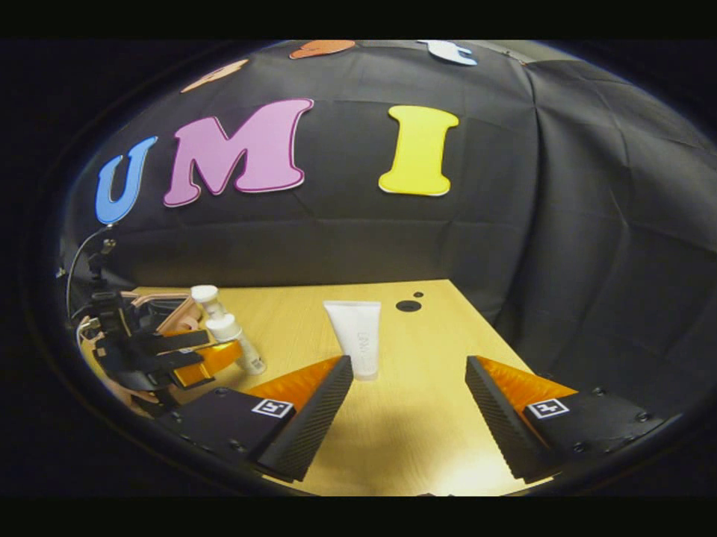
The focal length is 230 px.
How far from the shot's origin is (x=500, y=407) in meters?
0.063

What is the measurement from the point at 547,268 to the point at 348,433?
26.33 inches

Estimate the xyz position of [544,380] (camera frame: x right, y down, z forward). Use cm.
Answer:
(9.3, 6.6, 7.1)

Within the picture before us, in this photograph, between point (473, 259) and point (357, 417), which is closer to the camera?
point (357, 417)

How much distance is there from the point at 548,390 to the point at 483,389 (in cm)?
3.7

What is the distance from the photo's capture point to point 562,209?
0.399 metres

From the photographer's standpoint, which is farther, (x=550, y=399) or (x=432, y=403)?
(x=432, y=403)

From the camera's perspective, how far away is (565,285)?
425 millimetres

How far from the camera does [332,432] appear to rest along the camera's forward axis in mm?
182

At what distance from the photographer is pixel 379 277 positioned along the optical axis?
568 mm

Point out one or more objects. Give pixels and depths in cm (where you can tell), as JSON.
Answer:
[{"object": "pump bottle", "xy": [225, 328], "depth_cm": 22.5}, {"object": "tube", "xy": [355, 335]}]

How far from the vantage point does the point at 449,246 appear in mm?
530

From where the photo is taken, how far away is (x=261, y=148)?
37.2 cm

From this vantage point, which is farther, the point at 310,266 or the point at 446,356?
the point at 310,266

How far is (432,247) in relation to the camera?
531 millimetres

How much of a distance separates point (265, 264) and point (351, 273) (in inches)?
8.79

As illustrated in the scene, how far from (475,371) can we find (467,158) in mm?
504

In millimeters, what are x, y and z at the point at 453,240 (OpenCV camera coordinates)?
(231, -82, 523)
